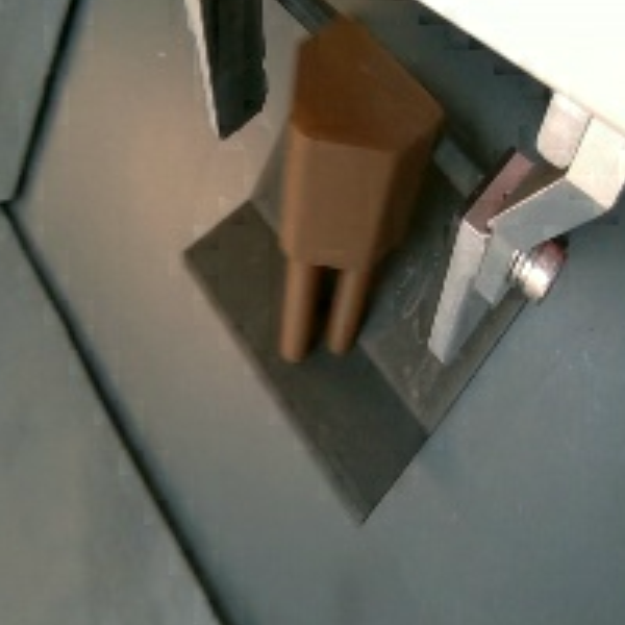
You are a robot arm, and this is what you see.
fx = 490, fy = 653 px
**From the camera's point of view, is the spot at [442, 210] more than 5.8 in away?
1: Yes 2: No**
1

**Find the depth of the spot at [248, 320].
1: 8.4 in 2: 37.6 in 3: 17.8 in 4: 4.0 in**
1

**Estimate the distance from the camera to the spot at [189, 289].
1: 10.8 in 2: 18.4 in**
1

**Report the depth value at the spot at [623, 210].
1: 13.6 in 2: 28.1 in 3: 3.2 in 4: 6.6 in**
4

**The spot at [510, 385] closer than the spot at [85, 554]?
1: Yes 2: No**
1

